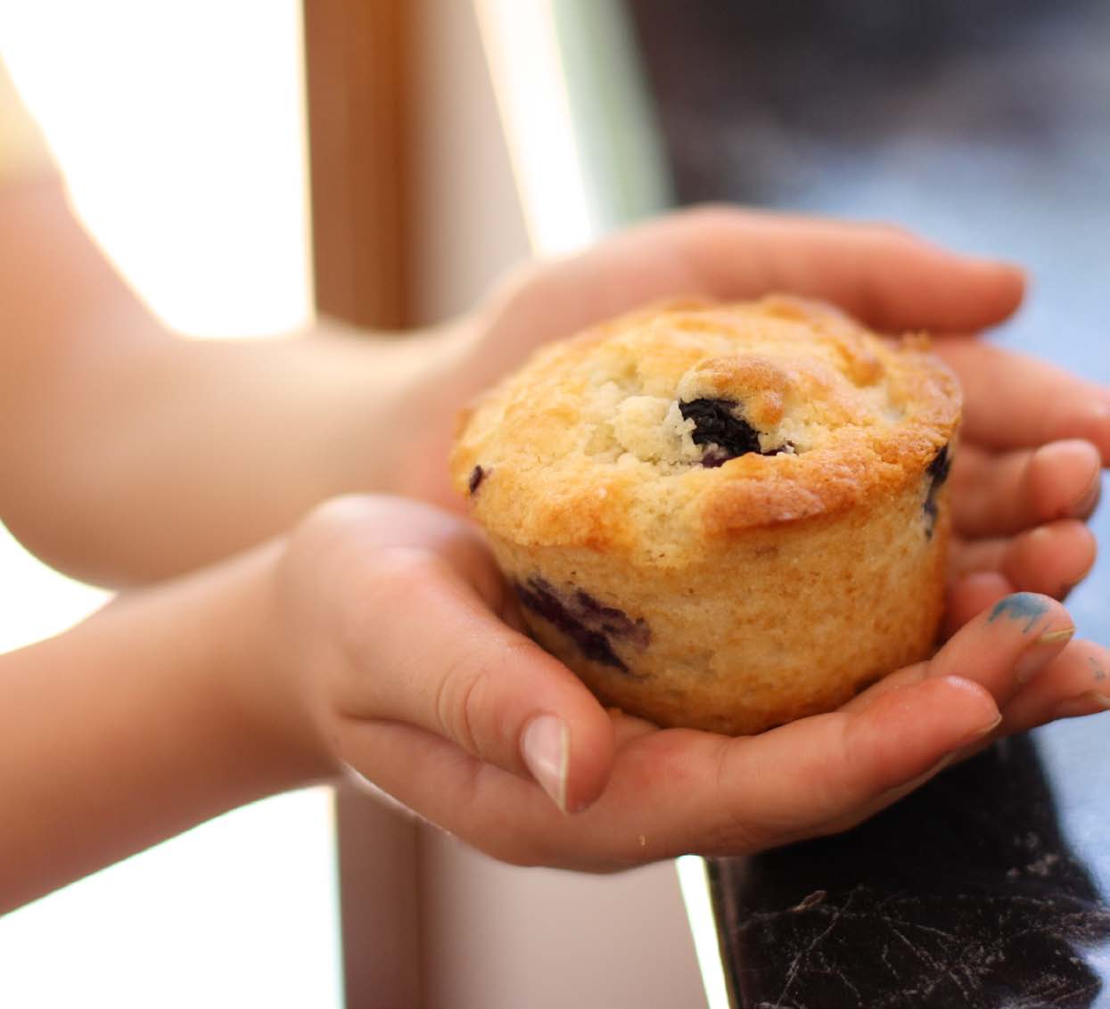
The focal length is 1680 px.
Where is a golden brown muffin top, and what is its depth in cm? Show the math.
Position in the image: (703, 430)
Edge pixels: (456, 465), (957, 389)
Size in pixels = √((957 - 456)² + (465 - 389)²) = 507 px
Physical size ≈ 7.1 cm
Distance = focal length × physical size / size in pixels = 1680 × 7.1 / 507 = 23.5 cm
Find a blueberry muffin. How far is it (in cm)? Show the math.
Position in the image: (723, 506)
Edge pixels: (456, 484), (949, 524)
Size in pixels = √((949 - 456)² + (524 - 484)²) = 495 px
Physical size ≈ 6.8 cm
Distance = focal length × physical size / size in pixels = 1680 × 6.8 / 495 = 23.1 cm
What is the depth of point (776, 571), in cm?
22.2
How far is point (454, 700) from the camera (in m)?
0.211
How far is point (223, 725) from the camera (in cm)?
27.8
